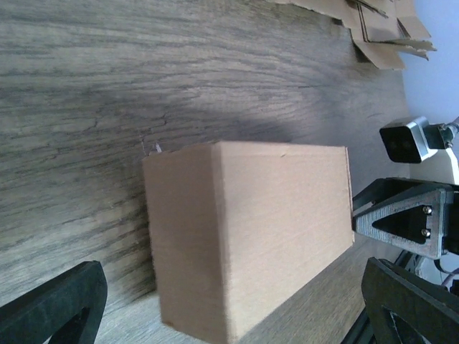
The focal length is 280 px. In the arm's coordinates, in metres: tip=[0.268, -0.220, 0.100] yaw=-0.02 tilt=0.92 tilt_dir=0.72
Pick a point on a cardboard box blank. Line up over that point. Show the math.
Cardboard box blank: at (251, 218)
Where the gripper would land: (122, 250)
Error right in the image: about 0.035 m
Error up in the image: about 0.019 m
Image right, in the arm's axes = (cos(yaw), sin(yaw)) = (cos(-0.02), sin(-0.02)) = (1.000, -0.020)
Image up, in the arm's axes = (-sin(yaw), cos(yaw)) = (0.020, 1.000)
Move = error right * image right + error up * image up = 0.035 * (1.000, -0.020) + 0.019 * (0.020, 1.000) = (0.035, 0.018) m
Target = tip + move = (0.268, -0.220) + (0.035, 0.018) = (0.303, -0.202) m
Distance to move = sqrt(0.035^2 + 0.018^2) = 0.039 m
Lined up to begin with (within 0.02 m)? 0.039 >= 0.02, so no
